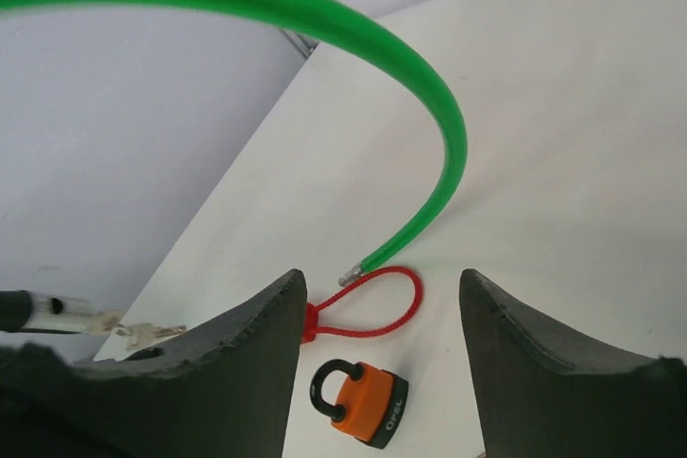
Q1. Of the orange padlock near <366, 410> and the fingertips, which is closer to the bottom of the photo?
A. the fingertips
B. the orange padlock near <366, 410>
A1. B

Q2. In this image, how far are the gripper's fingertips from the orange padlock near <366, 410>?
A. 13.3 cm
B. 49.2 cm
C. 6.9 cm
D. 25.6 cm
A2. A

